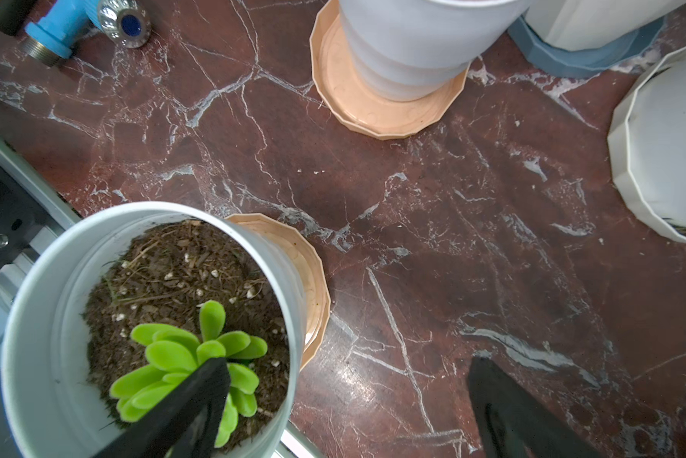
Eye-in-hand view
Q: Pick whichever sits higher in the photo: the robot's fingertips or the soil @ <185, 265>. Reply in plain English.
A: The soil @ <185, 265> is higher in the photo.
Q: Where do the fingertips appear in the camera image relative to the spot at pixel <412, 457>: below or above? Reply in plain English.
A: The fingertips appear above the spot at pixel <412, 457> in the camera image.
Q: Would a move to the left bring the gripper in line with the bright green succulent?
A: Yes
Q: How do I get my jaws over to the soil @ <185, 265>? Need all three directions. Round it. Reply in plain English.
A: 0.09 metres to the left, 0.00 metres up and 0.06 metres forward from the fingertips.
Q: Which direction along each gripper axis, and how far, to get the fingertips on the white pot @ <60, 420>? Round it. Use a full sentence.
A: The gripper should go 0.14 metres to the left, 0.04 metres down and 0.01 metres forward.
